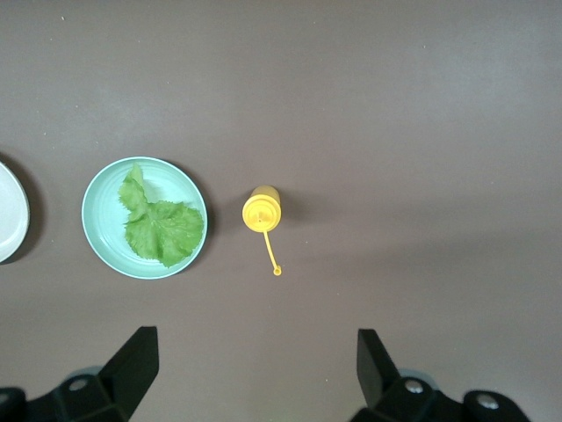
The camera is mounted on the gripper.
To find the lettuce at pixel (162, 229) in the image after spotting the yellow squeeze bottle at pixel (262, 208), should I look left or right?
left
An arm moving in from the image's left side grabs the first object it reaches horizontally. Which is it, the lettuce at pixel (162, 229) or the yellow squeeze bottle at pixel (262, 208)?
the lettuce
